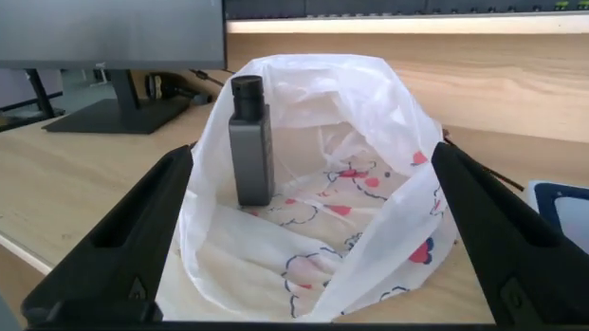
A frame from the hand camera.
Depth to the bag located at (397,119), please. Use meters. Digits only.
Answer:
0.37
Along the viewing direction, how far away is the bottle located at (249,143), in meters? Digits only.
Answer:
0.31
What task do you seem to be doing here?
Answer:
I seem to be putting a dark bottle into an open bag or taking it out.
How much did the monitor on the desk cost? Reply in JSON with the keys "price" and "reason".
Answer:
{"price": null, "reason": "I can't tell the monitor's price from the photo."}
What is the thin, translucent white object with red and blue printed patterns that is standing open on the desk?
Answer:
It is a plastic bag.
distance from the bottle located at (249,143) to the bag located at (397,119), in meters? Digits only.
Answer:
0.18
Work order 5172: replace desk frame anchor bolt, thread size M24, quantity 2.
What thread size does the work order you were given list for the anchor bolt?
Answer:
The work order lists a thread size of M24 for the anchor bolt.
